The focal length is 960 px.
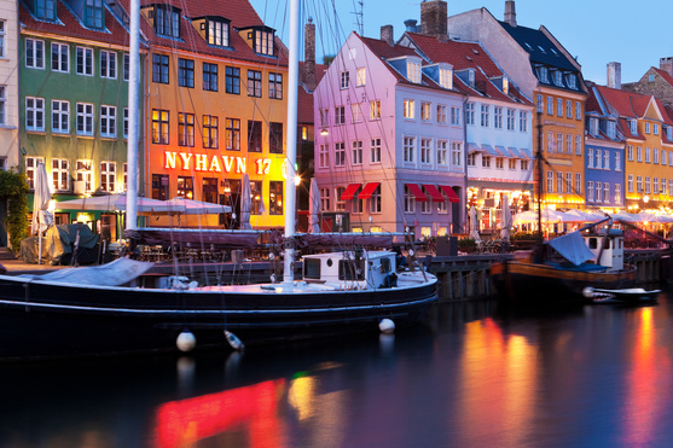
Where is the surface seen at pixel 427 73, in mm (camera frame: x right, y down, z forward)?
(5392, -8986, 56478)

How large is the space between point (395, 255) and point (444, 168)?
26.9 m

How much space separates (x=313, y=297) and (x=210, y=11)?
85.0ft

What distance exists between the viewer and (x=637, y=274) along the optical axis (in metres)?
52.0

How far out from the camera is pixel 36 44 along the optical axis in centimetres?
3947

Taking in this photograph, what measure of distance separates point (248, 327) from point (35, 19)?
821 inches

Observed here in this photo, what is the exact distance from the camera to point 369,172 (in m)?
54.0

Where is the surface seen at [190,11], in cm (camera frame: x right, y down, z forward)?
(-720, -1048, 4707)

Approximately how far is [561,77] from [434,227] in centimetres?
1840

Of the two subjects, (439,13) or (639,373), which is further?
(439,13)

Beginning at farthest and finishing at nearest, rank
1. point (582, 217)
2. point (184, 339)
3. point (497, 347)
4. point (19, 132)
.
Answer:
1. point (582, 217)
2. point (19, 132)
3. point (497, 347)
4. point (184, 339)

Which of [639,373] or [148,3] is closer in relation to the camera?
[639,373]

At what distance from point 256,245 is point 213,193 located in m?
19.1

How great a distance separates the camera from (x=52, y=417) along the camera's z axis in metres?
18.5

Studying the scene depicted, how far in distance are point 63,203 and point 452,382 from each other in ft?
52.5

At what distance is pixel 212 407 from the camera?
63.5 feet

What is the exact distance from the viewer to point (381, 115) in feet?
177

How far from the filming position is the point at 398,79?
53297 millimetres

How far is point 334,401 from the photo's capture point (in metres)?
20.3

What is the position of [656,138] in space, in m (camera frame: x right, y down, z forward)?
(25.70, -6.87, 75.69)

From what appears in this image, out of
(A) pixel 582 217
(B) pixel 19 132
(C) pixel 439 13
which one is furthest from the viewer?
(C) pixel 439 13

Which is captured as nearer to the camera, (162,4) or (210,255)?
(210,255)

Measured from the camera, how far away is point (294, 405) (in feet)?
65.0
